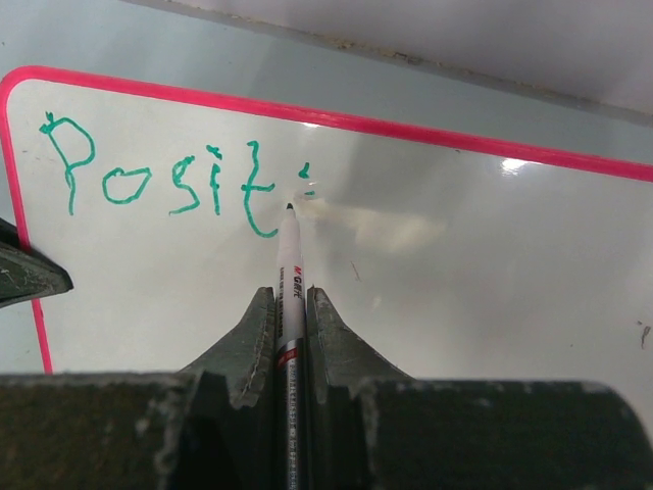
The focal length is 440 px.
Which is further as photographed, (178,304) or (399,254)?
(178,304)

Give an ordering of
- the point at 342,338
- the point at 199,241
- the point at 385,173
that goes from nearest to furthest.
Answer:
the point at 342,338 < the point at 385,173 < the point at 199,241

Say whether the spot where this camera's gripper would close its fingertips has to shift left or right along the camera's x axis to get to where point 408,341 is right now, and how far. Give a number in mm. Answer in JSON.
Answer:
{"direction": "right", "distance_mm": 51}

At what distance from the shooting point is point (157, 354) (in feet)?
0.815

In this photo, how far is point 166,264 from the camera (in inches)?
8.75

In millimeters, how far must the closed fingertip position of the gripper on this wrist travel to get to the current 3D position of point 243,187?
71

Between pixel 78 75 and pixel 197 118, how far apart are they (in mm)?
60

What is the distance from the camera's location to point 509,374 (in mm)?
215

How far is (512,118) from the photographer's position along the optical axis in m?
0.477

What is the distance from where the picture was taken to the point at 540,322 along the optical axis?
20.2 centimetres

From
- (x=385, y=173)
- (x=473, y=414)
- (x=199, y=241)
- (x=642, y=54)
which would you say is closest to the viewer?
(x=473, y=414)

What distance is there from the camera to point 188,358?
9.66 inches

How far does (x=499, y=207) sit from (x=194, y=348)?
0.565 feet

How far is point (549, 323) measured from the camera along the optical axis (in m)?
0.201

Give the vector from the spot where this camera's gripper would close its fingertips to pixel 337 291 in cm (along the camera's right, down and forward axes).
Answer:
(1.6, 0.5, 6.3)

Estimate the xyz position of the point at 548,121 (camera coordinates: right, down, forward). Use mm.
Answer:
(232, -129, 476)

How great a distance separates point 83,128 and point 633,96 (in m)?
0.528

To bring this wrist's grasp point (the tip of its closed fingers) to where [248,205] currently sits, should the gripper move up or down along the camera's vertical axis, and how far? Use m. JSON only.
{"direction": "up", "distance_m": 0.036}

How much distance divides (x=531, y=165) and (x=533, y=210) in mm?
19

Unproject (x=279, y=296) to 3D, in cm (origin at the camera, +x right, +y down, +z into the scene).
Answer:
(-1.4, 1.5, 12.8)

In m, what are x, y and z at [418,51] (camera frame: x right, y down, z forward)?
(0.105, -0.223, 0.512)

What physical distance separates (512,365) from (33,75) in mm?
262

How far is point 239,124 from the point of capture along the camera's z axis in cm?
18.6

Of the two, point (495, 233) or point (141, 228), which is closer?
point (495, 233)

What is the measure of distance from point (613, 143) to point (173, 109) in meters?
0.457

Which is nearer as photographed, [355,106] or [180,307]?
[180,307]

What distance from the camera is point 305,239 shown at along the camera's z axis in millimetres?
204
